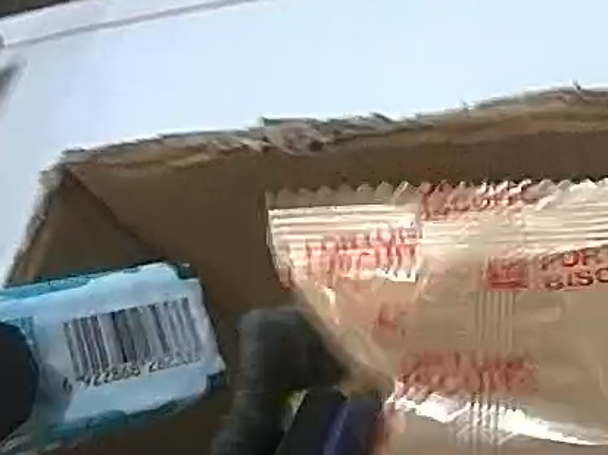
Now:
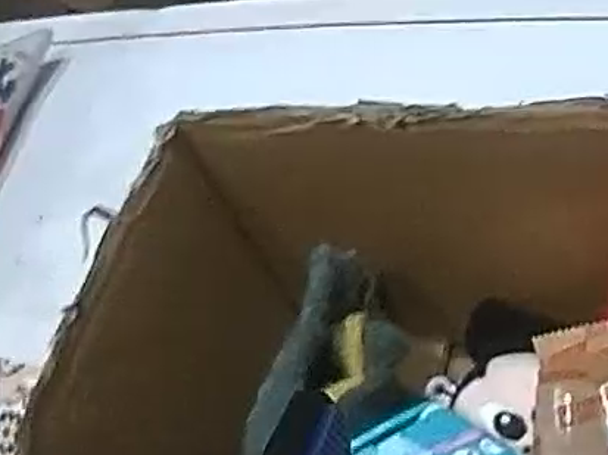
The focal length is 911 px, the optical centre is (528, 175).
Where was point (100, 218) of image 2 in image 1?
hidden
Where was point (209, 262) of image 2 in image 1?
hidden
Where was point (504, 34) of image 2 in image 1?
out of view
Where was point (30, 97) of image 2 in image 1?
out of view
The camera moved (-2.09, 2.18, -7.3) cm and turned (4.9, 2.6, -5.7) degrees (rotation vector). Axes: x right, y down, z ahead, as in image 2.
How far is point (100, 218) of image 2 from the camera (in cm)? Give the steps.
Match in image 1: hidden, so can't triangulate
Depth ≈ 49.9 cm
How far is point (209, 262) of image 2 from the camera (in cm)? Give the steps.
Match in image 1: hidden, so can't triangulate
Depth ≈ 32.6 cm
